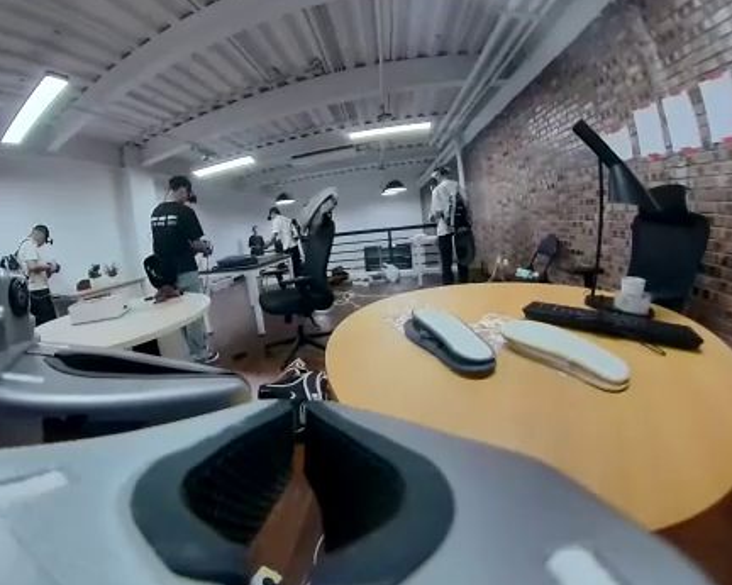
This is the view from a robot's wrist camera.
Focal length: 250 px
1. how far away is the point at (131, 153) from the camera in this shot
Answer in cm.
Looks like 275.1 cm.
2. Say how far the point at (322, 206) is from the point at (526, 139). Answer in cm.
261.2 cm or so.
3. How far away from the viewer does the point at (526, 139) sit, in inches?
Roughly 102.6 in.
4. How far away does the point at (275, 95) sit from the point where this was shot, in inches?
The depth is 105.2 in.
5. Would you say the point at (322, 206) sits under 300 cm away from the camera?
Yes
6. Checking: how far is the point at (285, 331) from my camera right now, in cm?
The depth is 268.4 cm.
